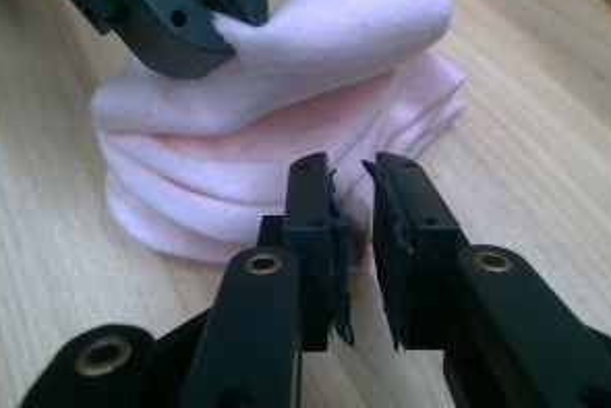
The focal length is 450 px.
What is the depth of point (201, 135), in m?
0.10
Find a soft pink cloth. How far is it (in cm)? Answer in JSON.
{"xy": [334, 83], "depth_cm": 9.8}
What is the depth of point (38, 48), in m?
0.15
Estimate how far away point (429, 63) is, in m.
0.11
